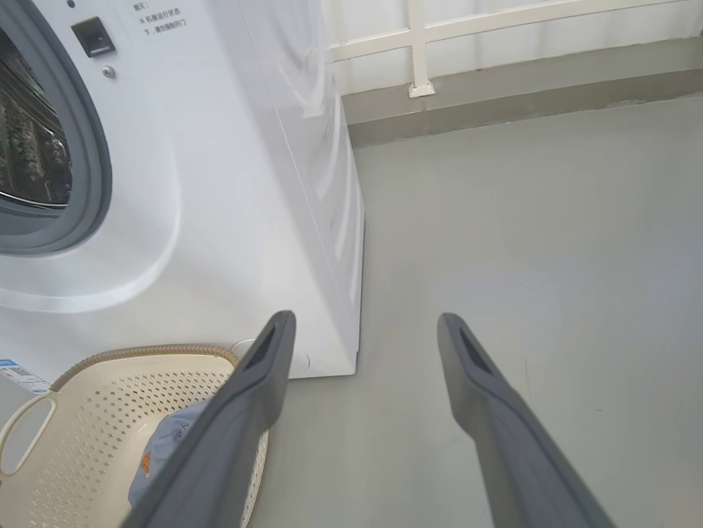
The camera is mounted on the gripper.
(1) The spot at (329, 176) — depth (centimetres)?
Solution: 46.3 centimetres.
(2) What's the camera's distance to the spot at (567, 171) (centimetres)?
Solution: 72.2 centimetres.
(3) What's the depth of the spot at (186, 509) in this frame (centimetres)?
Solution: 4.9 centimetres.
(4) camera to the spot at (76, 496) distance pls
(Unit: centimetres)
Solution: 45.0 centimetres.
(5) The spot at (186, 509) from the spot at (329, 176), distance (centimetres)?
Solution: 44.0 centimetres.
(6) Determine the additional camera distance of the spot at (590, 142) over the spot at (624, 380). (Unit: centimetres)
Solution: 35.0 centimetres.
